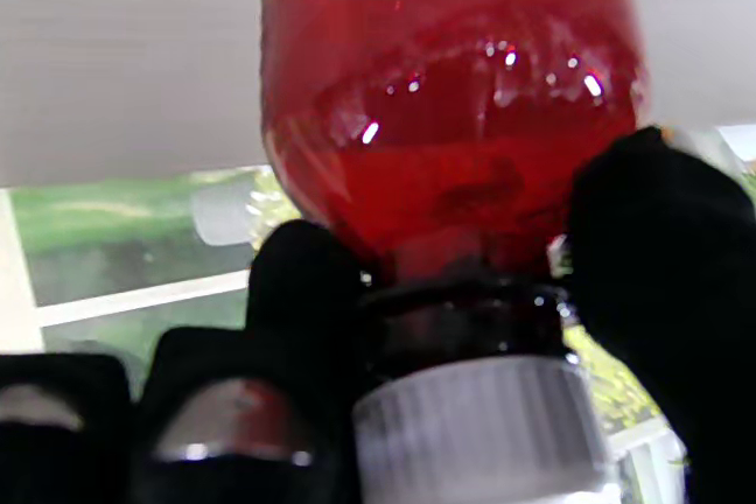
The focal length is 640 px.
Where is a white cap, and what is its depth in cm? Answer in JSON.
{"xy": [485, 461], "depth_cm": 7.2}
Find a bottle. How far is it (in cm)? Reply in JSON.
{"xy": [377, 62], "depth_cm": 8.1}
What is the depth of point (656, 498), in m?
0.60
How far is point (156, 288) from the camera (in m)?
0.43
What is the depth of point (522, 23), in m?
0.08
